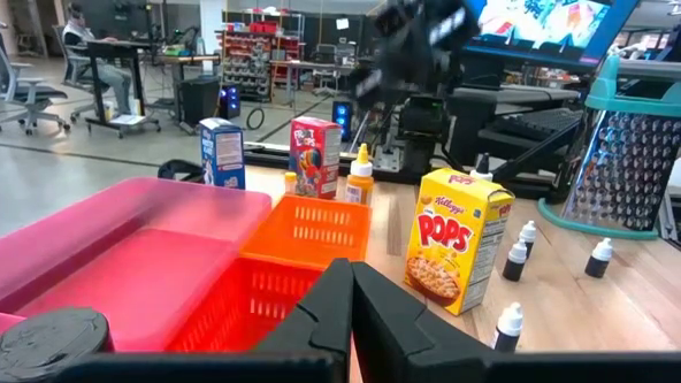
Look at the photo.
Is the arm lined up on the dark-lidded jar at pixel (43, 345), give or take 2 in?
Answer:
No
What forward distance along the gripper's pointing direction separates the fingertips from the dark-lidded jar at pixel (43, 345), in inches? Tell me briefly.
Answer:
1.0 in forward.
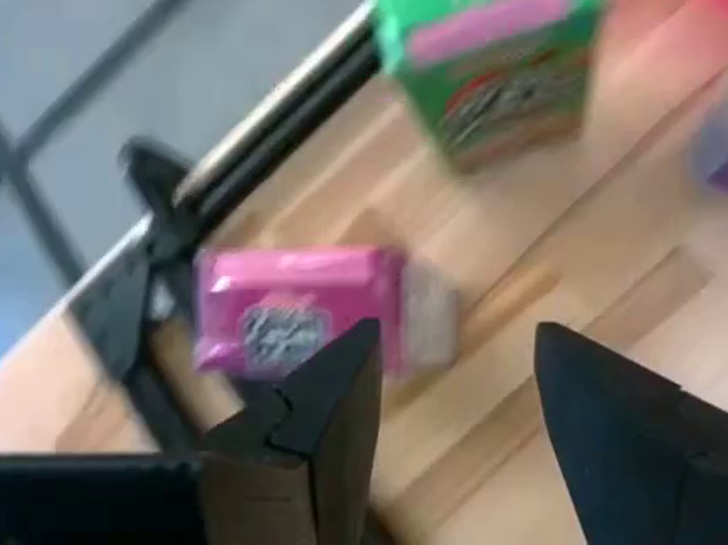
Is the arm lined up on the pink packet at pixel (303, 305), give or take 0.8 in?
Answer:
No
What forward distance along the gripper's pointing direction separates the fingertips from the pink packet at pixel (303, 305), in inches? Tell me briefly.
Answer:
2.3 in forward.
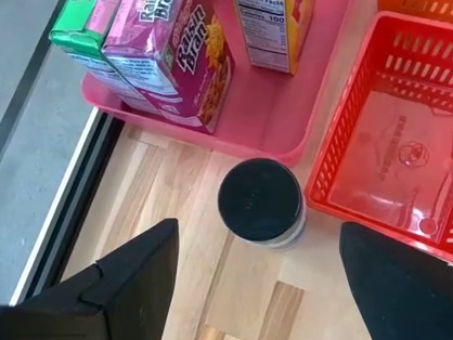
Is the arm lined up on the dark-lidded jar, give or take 2 in?
Answer:
Yes
What forward distance along the gripper's pointing direction separates the fingertips from the dark-lidded jar, in inches? Tell me briefly.
Answer:
2.8 in forward.
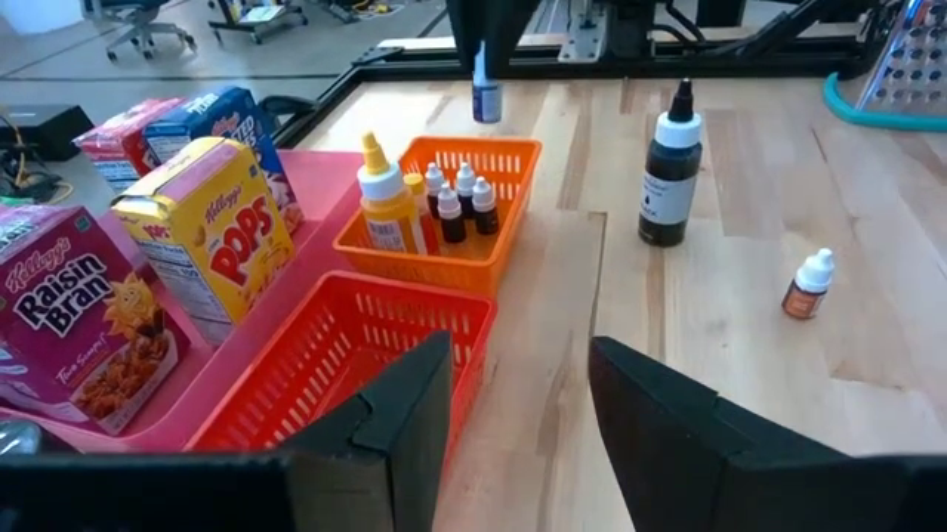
What forward distance along the gripper's pointing direction separates the fingertips from the dropper bottle at pixel (808, 284), in inches? Tell me briefly.
Answer:
6.6 in forward.
